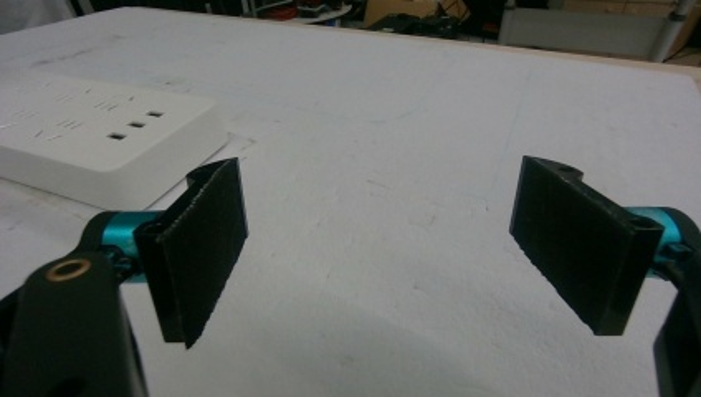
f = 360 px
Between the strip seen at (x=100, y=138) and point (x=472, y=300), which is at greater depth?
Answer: strip seen at (x=100, y=138)
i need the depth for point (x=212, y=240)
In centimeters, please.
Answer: 8.7
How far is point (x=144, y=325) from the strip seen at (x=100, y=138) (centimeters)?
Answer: 11.7
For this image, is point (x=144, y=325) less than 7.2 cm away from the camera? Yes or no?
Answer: no
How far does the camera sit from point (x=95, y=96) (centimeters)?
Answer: 24.4
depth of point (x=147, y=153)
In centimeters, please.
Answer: 18.7
